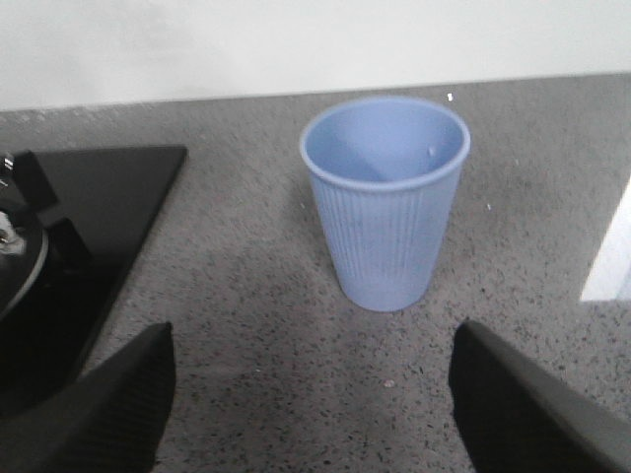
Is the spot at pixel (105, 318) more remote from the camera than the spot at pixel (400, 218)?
yes
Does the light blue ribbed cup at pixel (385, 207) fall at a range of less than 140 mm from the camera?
no
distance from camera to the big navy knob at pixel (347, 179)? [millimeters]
I can't spot any big navy knob.
